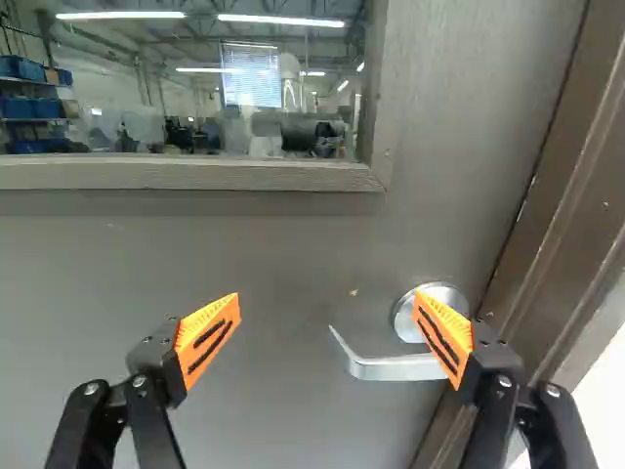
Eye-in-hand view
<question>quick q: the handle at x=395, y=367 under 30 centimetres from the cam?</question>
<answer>yes</answer>
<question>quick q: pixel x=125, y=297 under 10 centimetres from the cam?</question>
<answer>no</answer>
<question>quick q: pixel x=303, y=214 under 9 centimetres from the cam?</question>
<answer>no</answer>
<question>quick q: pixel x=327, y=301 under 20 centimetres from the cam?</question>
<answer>no</answer>
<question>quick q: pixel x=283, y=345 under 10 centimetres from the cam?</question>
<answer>no</answer>
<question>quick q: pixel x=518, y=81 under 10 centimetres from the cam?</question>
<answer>no</answer>
